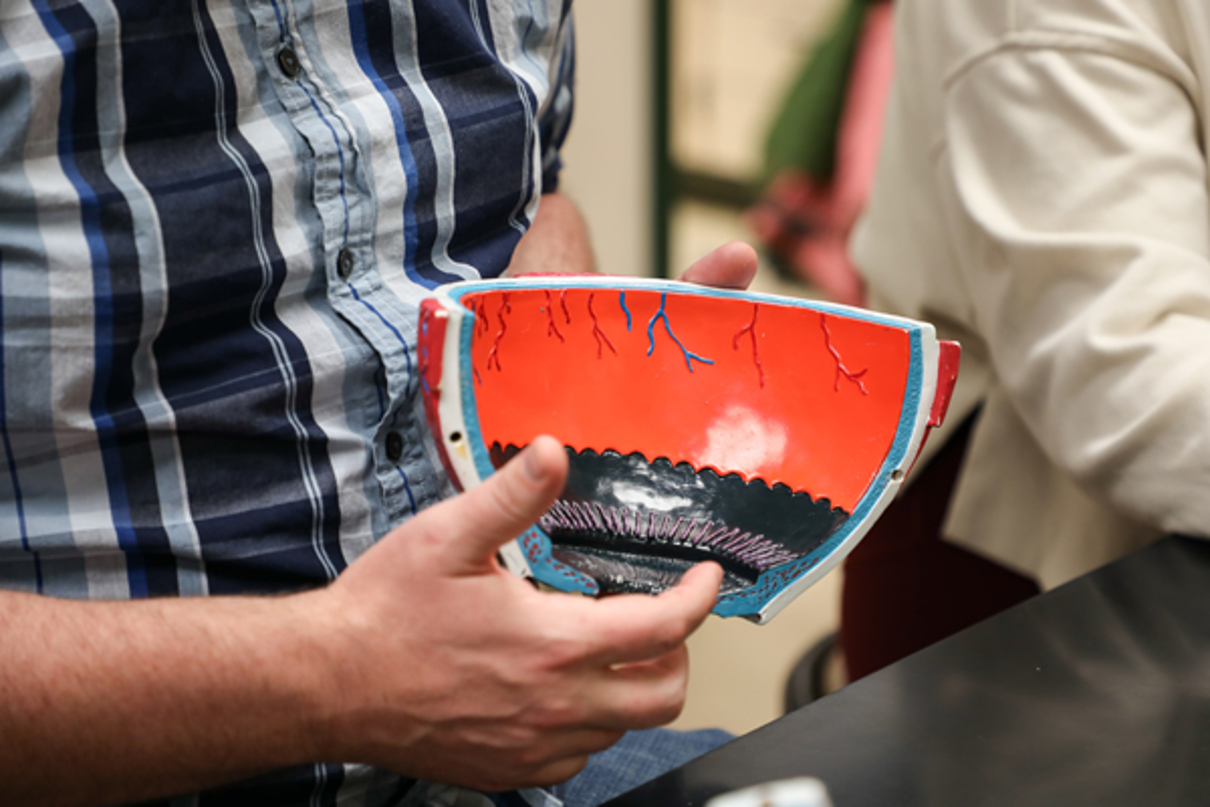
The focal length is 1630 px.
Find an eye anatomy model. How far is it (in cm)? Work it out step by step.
Position in the image: (684, 426)
Opposite edges: (422, 390), (914, 454)
Size in pixels = sqrt((914 - 422)**2 + (454 - 390)**2) = 496 px
Actual size ~ 18.5 cm
Depth = focal length * actual size / size in pixels = 1630 * 18.5 / 496 = 60.8 cm
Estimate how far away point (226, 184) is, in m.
0.586
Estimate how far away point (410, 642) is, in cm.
51.6
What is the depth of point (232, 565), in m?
0.595
